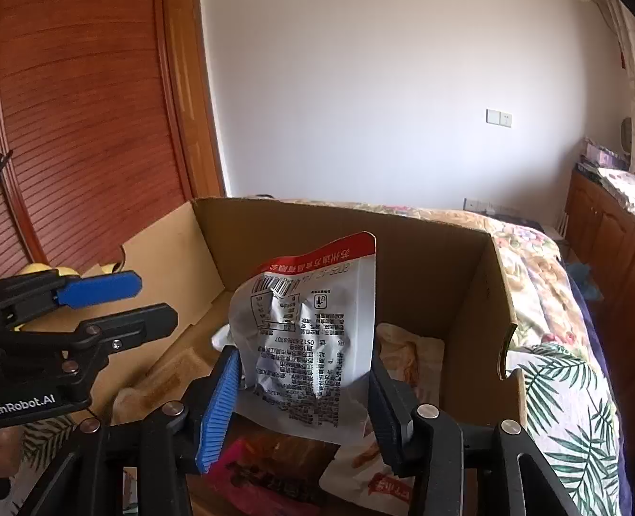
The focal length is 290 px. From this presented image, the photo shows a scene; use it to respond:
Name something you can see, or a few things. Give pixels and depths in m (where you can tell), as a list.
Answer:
- silver pouch [312,338]: 0.100 m
- pink packet [269,481]: 0.149 m
- bed [564,390]

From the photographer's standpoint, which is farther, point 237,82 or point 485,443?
point 237,82

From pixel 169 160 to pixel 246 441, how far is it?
1114mm

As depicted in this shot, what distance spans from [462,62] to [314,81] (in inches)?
36.60

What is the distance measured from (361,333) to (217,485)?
0.16 meters

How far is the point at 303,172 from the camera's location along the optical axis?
6.570ft

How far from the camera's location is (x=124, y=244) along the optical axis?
0.23 m

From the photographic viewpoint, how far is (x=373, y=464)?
6.14 inches

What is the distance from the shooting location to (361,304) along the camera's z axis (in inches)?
3.91

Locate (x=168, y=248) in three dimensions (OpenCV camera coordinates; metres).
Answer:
(-0.153, -0.012, 0.275)

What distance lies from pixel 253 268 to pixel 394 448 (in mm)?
272

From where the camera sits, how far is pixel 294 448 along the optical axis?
16.2 cm

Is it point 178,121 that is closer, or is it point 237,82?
point 178,121

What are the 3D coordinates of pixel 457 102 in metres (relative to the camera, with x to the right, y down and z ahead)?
(0.836, -0.930, 1.419)

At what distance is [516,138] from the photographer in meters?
1.39

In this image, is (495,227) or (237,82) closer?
(495,227)

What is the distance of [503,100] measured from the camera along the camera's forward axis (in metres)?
1.30

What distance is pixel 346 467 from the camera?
0.504 ft
